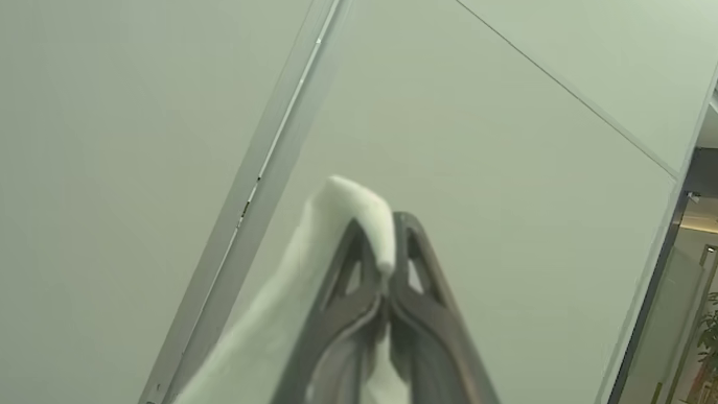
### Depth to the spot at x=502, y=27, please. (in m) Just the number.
0.908

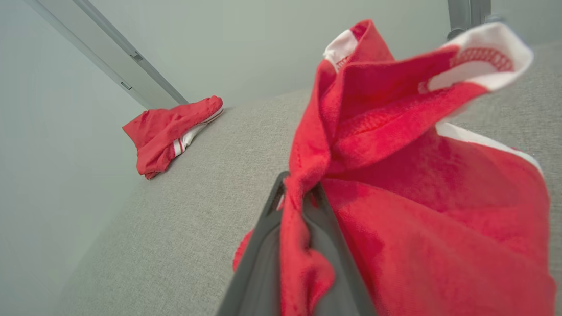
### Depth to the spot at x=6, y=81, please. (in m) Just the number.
0.677

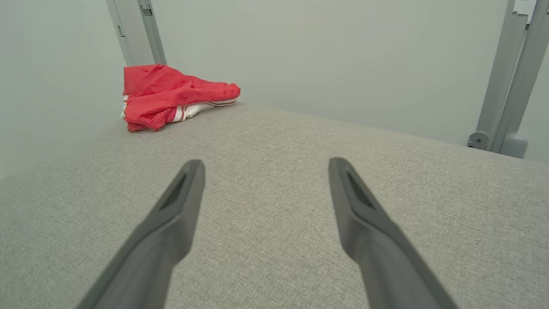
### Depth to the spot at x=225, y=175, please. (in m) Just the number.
0.361

